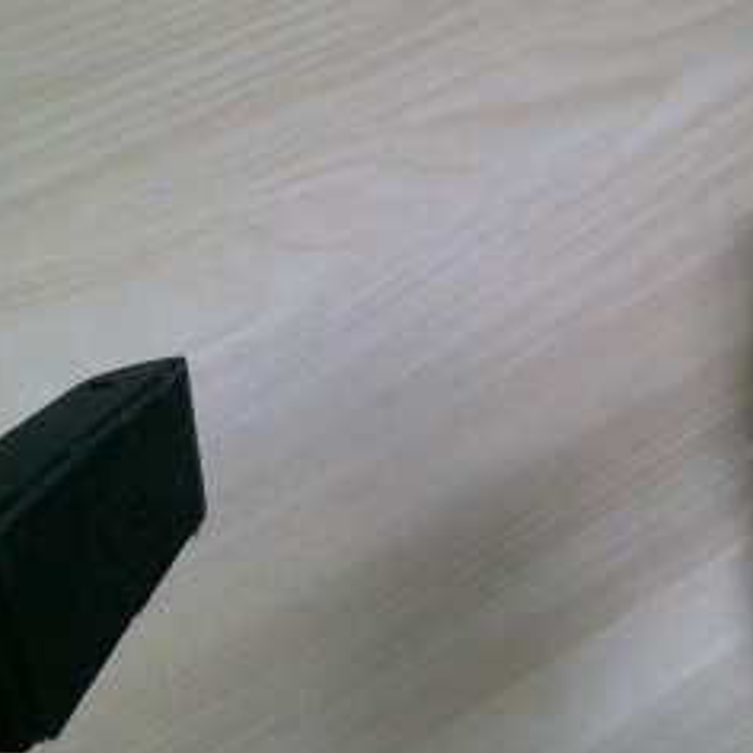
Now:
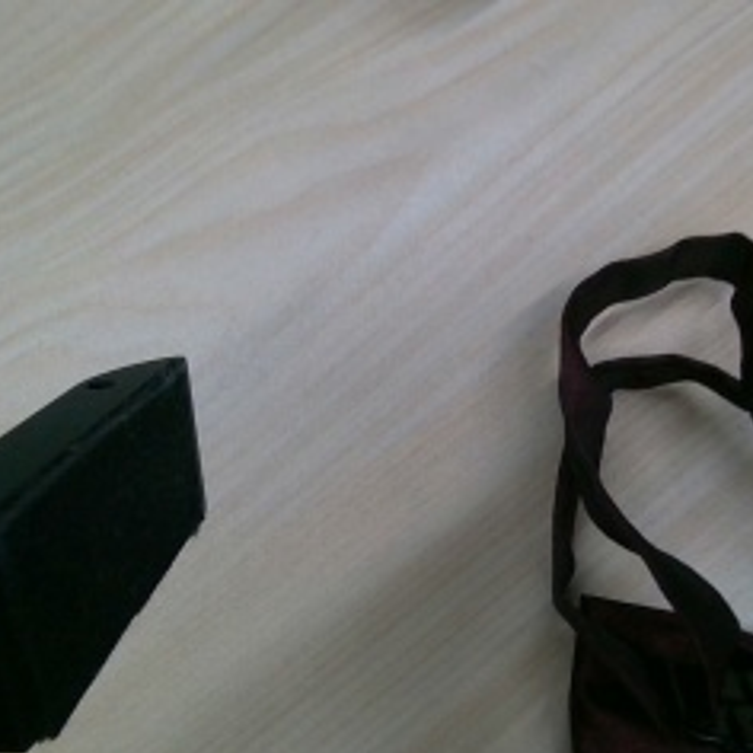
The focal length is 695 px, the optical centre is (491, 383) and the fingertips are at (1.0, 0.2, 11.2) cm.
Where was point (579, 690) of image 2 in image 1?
out of view
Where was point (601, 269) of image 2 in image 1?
out of view
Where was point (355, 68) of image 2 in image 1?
[612, 1]
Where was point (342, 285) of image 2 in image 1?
[593, 172]
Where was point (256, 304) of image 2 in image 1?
[518, 178]
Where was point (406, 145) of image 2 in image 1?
[653, 67]
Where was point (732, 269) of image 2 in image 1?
out of view
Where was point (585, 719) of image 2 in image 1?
out of view
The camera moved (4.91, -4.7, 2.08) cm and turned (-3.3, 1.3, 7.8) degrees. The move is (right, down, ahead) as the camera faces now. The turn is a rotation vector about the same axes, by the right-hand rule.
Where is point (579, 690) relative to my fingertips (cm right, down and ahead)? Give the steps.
Match in image 1: out of view, so can't triangulate
Estimated depth ≈ 13.7 cm
Right of the camera = (x - centre x) * depth / focal length = (579 - 491) * 13.7 / 695 = 1.7 cm
Down from the camera = (y - centre y) * depth / focal length = (690 - 383) * 13.7 / 695 = 6.1 cm
Offset = (right, down, depth) - fingertips = (1.7, 6.1, 13.7) - (1.0, 0.2, 11.2) = (0.7, 5.9, 2.5) cm
Would the fingertips close on that exact spot? no
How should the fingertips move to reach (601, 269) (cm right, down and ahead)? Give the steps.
Match in image 1: out of view, so can't triangulate
Estimated depth ≈ 14.9 cm
Right of the camera = (x - centre x) * depth / focal length = (601 - 491) * 14.9 / 695 = 2.4 cm
Down from the camera = (y - centre y) * depth / focal length = (269 - 383) * 14.9 / 695 = -2.4 cm
Offset = (right, down, depth) - fingertips = (2.4, -2.4, 14.9) - (1.0, 0.2, 11.2) = (1.4, -2.6, 3.7) cm
Would the fingertips close on that exact spot? no
